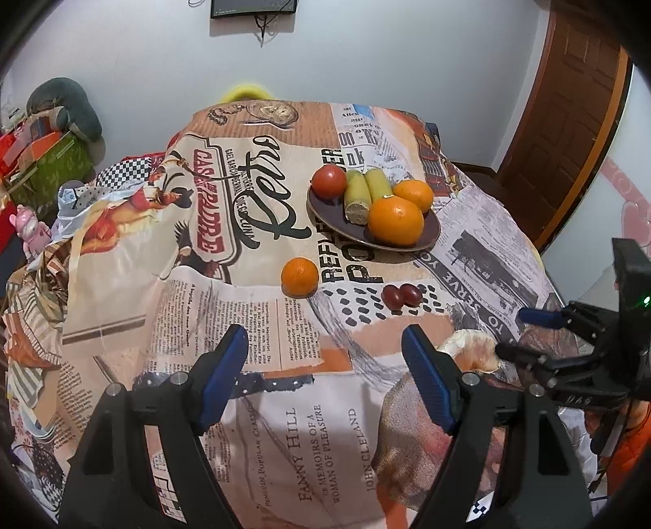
Q: Hey, how wide's the tomato seen at x=328, y=180? Tell me briefly.
A: Approximately 47mm.
Q: What distance separates the newspaper-print cloth seen at x=324, y=436 from the dark plate seen at x=330, y=212? Tell me briefly.
A: About 260mm, straight-line.
Q: Which one's nearer, the newspaper-print cloth seen at x=324, y=436 or the tomato seen at x=328, y=180? Answer in a sentence.
A: That would be the newspaper-print cloth.
